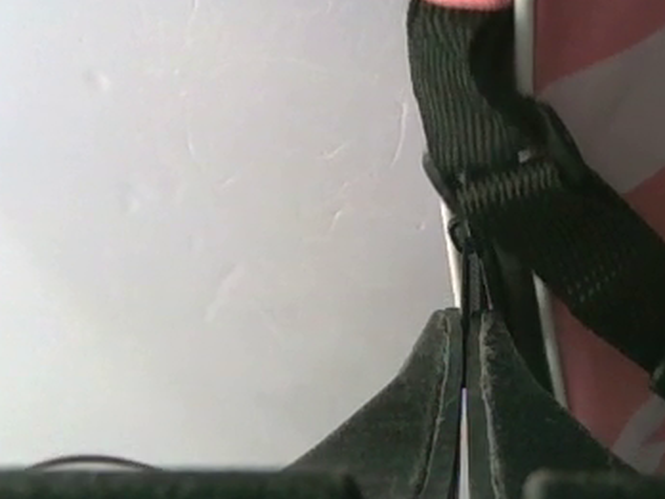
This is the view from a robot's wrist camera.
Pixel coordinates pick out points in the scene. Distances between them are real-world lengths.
Q: How far does point (62, 272) sit from point (226, 354)? Tell me briefly.
A: I'd say 16.8 cm.
Q: distance camera point (153, 81)
Tell me briefly.
A: The depth is 77.8 cm.
Q: Report the depth value at point (172, 167). Tell me briefly.
A: Close to 79.8 cm.
Q: What's the distance from my viewpoint to point (226, 354)? Tell me briefly.
A: Roughly 84.3 cm.
Q: In this photo, does point (207, 104) lie less than 200 cm from the point the shot was taken from? Yes or no?
A: yes
Q: What depth would a depth sensor at the camera report for point (350, 314)? Tell me briefly.
A: Close to 84.0 cm.
Q: Please report the distance between the lens and point (62, 272). Tell me briefly.
A: Approximately 81.6 cm.
Q: please estimate depth for point (341, 48)
Tell me briefly.
A: Close to 77.8 cm.
